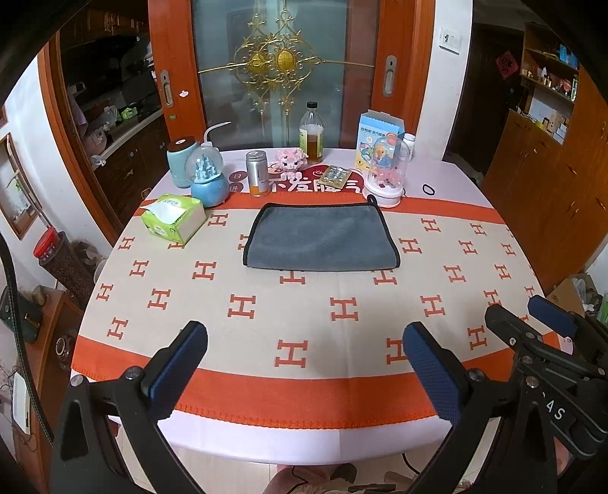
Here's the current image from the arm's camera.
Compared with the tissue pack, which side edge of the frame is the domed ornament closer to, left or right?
right
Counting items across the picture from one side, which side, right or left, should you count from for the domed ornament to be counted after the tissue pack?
left
